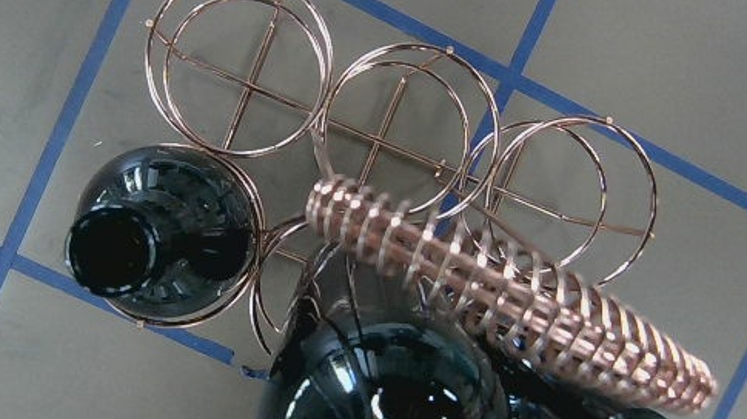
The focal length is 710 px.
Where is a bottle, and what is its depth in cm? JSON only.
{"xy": [162, 239], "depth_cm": 20.1}
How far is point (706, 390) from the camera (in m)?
0.152
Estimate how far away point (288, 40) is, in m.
0.441
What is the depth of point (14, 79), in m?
0.432
